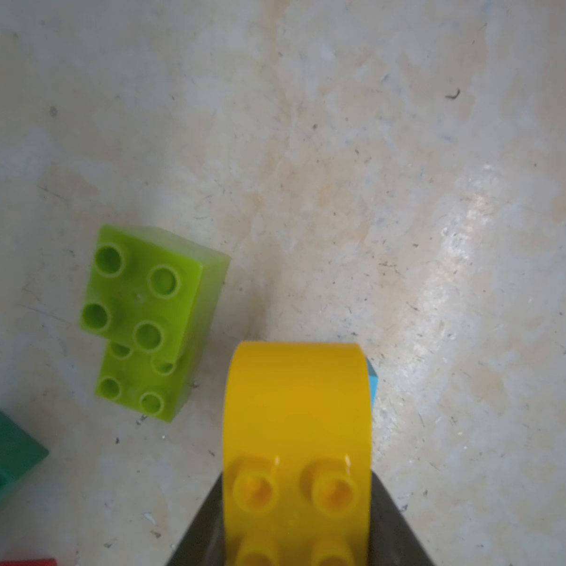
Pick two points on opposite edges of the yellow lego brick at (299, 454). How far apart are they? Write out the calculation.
Physical size ≈ 3.0 cm
Edges: (223, 454), (370, 454)
Size in pixels = 370 − 223 = 147 px
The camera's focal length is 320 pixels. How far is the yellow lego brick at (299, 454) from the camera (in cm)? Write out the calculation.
Depth = focal length × physical size / size in pixels = 320 × 3.0 / 147 = 6.5 cm
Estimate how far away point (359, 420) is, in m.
0.07
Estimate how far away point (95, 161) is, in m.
0.12
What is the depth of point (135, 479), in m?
0.14
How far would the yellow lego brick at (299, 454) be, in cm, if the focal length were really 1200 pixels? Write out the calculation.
Depth = focal length × physical size / size in pixels = 1200 × 3.0 / 147 = 24.5 cm
